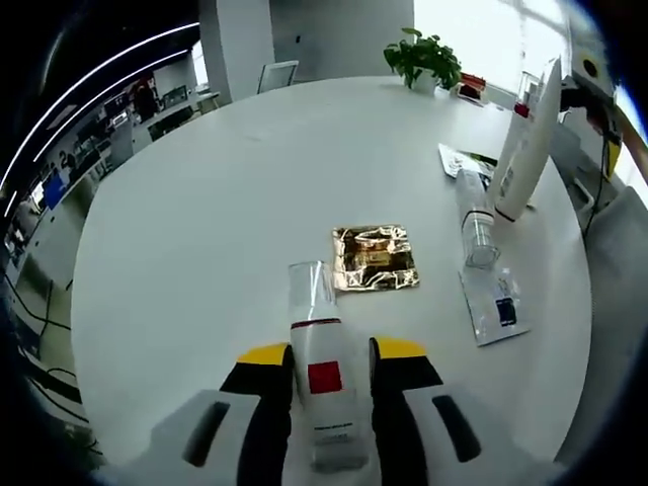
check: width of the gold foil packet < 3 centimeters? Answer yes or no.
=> no
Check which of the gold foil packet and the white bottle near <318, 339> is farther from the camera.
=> gold foil packet
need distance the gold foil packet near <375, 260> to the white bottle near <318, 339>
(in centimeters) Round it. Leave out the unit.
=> 8
